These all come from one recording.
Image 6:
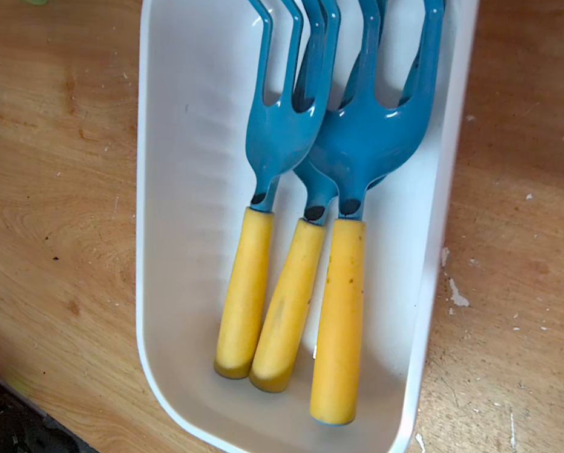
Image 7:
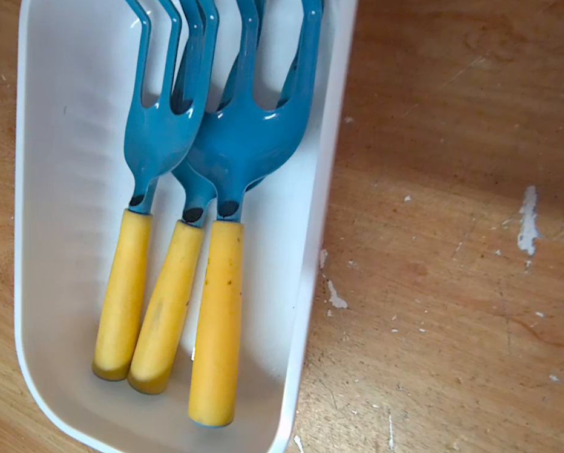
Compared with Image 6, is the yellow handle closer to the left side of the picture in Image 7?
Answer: Yes
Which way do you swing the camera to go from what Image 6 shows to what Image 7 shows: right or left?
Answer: Right
